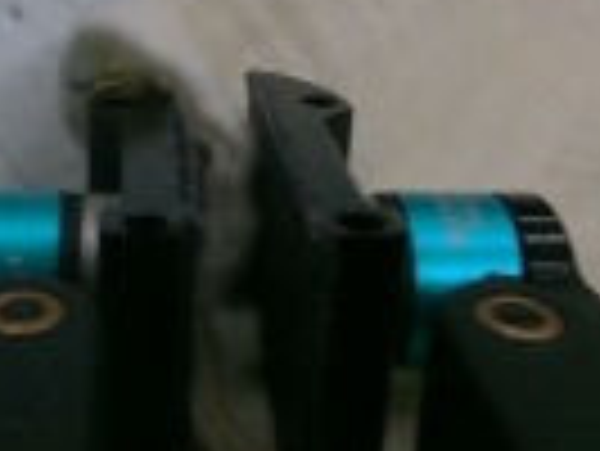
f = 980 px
How far away does point (124,42) sit from the point where this was shot?
A: 4 in B: 7 in C: 13 in D: 24 in
A
how far away is point (304,295) from point (11,354)
(Unit: inches) Roughly is fine.
1 in
Let me know the depth of point (205,42).
A: 4 in B: 8 in C: 2 in
A
Range to point (304,295)?
A: 6 in B: 3 in
B
Which is the closer of the two, point (11,354) or point (489,2)?
A: point (489,2) B: point (11,354)
B
How far into the scene is point (124,92), counting from the camera?
A: 7 in B: 4 in C: 2 in D: 1 in
B
Please report the distance between the lens and point (417,133).
A: 5 in B: 3 in
A
